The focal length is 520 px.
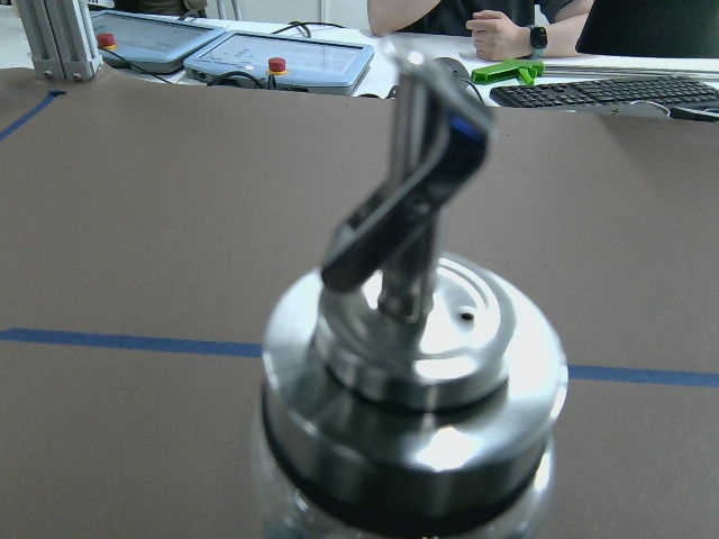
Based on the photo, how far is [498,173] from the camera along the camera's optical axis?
489 mm

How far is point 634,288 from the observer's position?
1.205 ft

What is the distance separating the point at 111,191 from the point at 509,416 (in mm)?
420

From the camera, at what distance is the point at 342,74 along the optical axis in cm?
87.2

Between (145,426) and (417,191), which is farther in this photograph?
(145,426)

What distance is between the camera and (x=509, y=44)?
41.64 inches

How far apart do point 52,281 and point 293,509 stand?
0.31 metres

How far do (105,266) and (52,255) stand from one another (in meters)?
0.04

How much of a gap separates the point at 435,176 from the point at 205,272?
30.6 cm

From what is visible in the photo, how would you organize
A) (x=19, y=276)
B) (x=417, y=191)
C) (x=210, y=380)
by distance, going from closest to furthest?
(x=417, y=191) → (x=210, y=380) → (x=19, y=276)

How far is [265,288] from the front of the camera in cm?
34.3

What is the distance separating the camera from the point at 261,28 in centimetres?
112.8

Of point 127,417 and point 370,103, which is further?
point 370,103

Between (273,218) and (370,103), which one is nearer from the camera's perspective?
(273,218)

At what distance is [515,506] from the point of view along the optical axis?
0.09m

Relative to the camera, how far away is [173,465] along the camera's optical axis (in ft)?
0.80

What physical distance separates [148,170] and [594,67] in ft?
3.11

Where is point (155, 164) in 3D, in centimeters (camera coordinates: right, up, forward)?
(-18.3, 9.2, 46.2)

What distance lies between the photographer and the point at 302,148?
0.50 metres

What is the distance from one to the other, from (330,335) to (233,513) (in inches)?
7.17

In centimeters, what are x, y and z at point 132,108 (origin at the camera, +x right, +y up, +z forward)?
(-24.3, 16.9, 55.1)

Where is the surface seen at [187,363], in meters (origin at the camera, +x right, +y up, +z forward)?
(-0.097, -0.053, 0.291)

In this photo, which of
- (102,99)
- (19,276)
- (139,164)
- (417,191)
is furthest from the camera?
(102,99)
